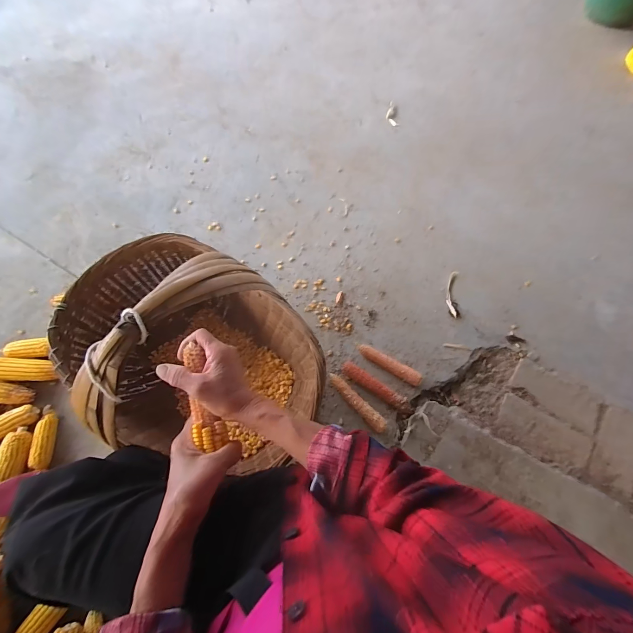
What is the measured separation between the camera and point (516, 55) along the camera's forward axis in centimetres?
141.2

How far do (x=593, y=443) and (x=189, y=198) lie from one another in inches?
52.63

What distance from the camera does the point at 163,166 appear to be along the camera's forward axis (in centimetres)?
112.7

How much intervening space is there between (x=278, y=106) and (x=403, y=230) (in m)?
0.68

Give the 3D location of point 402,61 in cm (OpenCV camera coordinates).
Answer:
(35.5, -105.1, 141.9)

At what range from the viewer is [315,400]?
586 mm

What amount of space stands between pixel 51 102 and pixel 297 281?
1135mm

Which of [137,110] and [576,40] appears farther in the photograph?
[576,40]

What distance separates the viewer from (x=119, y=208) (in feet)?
3.48

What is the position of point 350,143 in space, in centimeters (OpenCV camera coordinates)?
(12.2, -61.3, 120.8)

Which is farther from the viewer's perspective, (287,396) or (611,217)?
(611,217)

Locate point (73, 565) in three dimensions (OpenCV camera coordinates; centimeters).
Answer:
(-24.7, 25.3, 33.2)

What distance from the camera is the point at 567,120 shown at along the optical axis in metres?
1.34

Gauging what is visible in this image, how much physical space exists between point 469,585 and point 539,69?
73.60 inches

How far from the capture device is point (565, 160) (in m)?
1.27

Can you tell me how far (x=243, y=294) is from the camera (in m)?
0.79

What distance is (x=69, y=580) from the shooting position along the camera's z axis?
12.89 inches

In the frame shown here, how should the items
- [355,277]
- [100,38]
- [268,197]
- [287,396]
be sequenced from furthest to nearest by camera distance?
[100,38]
[268,197]
[355,277]
[287,396]

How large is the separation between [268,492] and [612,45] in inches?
87.50

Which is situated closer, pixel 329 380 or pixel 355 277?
pixel 329 380

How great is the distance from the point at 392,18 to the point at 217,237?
1.37 m

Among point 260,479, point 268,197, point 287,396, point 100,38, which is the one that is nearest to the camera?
point 260,479

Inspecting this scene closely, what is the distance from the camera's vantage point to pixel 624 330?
97.8 centimetres
